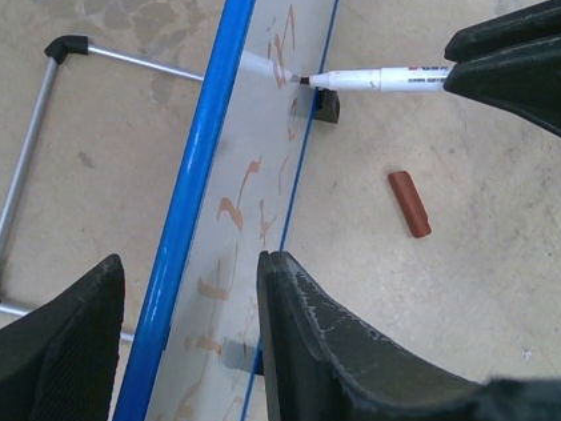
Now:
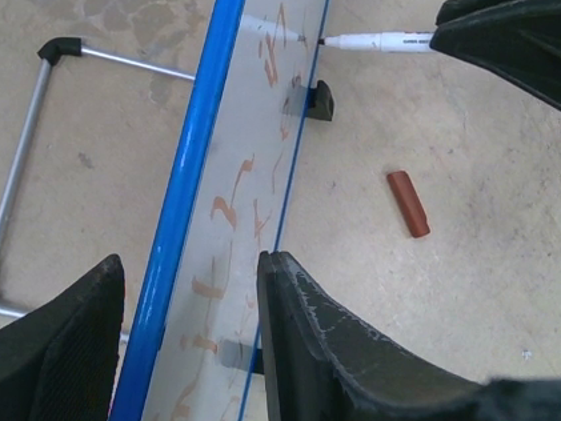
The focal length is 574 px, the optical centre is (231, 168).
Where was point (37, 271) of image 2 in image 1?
[38, 270]
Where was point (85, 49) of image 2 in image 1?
[92, 48]
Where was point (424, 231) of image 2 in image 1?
[425, 231]
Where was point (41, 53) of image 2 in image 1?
[48, 52]
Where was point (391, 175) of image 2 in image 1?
[392, 175]
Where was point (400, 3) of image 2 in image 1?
[401, 2]
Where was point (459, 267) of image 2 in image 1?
[460, 266]
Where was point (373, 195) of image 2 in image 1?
[375, 194]
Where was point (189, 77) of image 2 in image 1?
[192, 77]
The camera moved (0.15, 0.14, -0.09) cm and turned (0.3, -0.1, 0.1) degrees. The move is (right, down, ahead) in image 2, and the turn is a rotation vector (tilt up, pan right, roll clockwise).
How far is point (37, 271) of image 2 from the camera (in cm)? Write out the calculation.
Same point in image 1: (38, 270)
Lens distortion: small
Without the rotation = (38, 270) rotated by (-0.3, 0.1, -0.1) degrees = (39, 273)
Disparity in x = 39 - 37 = 2 px, too small to triangulate
Estimated depth: about 30.6 cm
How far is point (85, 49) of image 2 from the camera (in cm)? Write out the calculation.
Same point in image 1: (92, 48)
Lens distortion: small
Without the rotation = (92, 48) rotated by (-0.3, 0.1, -0.1) degrees = (93, 51)
Disparity in x = 93 - 85 = 8 px, too small to triangulate
Estimated depth: about 33.2 cm
